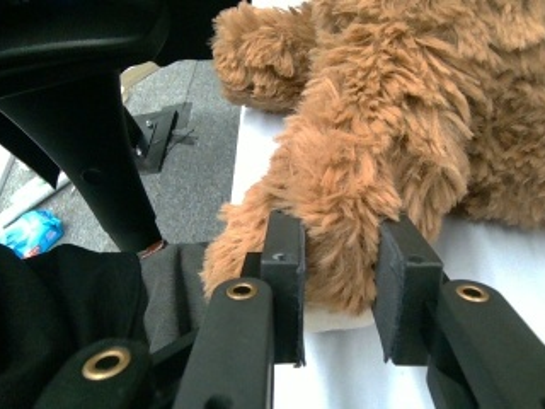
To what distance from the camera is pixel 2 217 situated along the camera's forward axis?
4.083 ft

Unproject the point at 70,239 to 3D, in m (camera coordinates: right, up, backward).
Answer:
(-0.618, -0.108, -1.176)

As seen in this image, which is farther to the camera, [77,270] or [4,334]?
[77,270]

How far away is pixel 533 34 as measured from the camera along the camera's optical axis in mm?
89

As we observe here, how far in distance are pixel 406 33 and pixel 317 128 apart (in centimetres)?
3.5

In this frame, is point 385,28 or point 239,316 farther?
point 385,28

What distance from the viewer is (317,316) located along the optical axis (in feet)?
0.313

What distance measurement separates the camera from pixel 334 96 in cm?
10.2

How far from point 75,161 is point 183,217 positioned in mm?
763

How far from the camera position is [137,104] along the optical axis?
150.5 centimetres

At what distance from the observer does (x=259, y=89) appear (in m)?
0.183

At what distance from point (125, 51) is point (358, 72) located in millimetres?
198

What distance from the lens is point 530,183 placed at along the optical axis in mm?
115

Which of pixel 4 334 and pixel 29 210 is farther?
pixel 29 210

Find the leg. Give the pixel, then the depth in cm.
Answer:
(338, 205), 8.9 cm

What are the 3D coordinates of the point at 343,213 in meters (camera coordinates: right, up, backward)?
(0.017, -0.002, -0.089)

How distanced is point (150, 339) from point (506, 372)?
0.780ft

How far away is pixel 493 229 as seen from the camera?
0.128 meters
